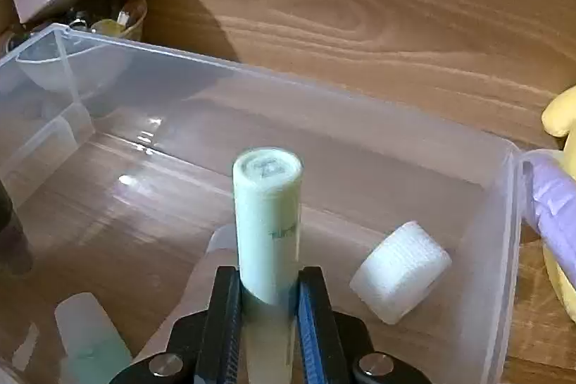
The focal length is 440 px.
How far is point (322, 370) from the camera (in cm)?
7.5
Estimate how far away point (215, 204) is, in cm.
23.4
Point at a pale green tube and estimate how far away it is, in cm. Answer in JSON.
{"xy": [265, 175], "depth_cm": 9.0}
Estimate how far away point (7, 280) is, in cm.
19.6
